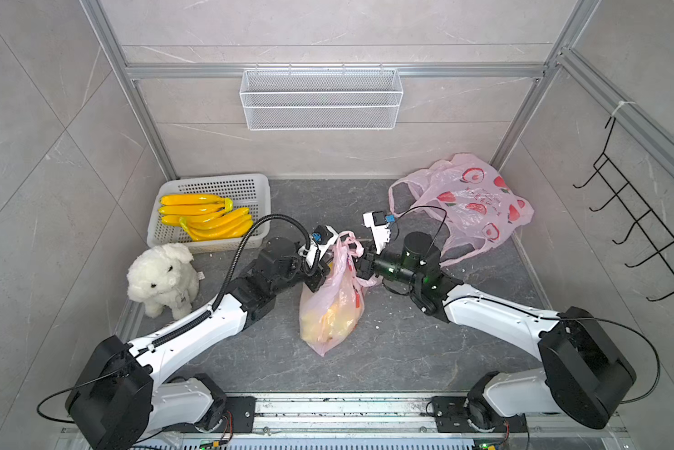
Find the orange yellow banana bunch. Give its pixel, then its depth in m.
(203, 217), 1.069 m
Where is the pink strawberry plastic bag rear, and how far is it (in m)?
(475, 206), 1.041 m
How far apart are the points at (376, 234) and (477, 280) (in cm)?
46.2
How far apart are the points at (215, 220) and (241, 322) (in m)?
0.565
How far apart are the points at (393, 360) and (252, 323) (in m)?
0.421
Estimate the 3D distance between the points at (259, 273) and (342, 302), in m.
0.248
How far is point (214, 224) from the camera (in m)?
1.052
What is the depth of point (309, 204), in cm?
115.1
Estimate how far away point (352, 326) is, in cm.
78.8
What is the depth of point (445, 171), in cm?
110.4
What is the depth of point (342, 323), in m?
0.782
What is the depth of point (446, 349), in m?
0.848
